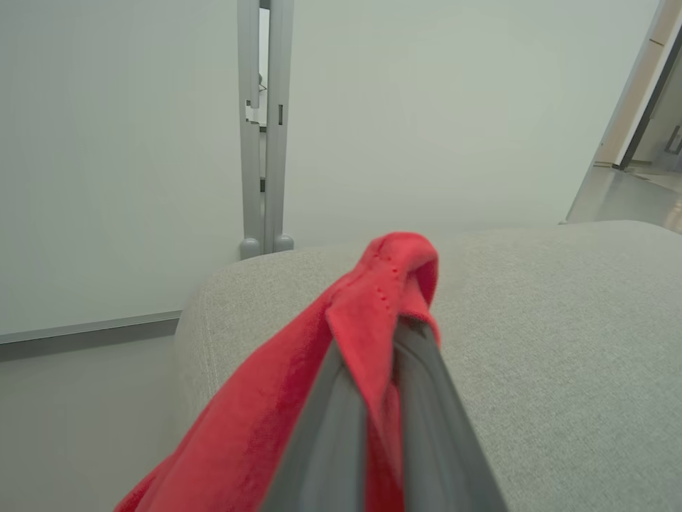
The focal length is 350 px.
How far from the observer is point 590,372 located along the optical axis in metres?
0.29

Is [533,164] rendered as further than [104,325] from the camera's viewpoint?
Yes

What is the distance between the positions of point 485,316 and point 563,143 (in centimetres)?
81.9

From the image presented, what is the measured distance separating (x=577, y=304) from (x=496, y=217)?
624 millimetres

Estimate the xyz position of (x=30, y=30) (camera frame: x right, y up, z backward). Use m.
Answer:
(-0.424, 0.307, -0.504)

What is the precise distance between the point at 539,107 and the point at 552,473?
88.8cm

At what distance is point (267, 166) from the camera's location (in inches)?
27.44

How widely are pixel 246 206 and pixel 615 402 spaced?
0.66 meters

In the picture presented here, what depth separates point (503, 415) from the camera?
0.816ft

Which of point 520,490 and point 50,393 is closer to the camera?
point 520,490

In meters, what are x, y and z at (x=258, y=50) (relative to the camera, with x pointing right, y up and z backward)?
(-0.135, 0.338, -0.608)

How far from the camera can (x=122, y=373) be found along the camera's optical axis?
719 millimetres

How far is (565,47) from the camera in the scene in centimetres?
78.4

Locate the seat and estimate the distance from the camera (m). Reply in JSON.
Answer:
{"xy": [627, 341], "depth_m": 0.334}

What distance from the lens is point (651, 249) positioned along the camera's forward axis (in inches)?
23.56

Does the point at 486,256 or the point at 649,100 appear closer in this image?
the point at 486,256

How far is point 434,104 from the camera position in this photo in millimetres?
748

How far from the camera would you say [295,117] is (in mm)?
673

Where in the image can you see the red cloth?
[371,313]
